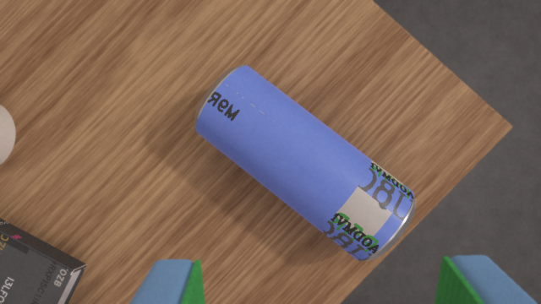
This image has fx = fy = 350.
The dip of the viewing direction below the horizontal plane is 85 degrees.
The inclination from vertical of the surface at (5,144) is 2 degrees.
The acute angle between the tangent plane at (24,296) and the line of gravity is 90 degrees.
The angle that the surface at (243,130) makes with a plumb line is 73 degrees.
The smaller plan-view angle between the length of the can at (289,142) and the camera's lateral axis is 38 degrees.
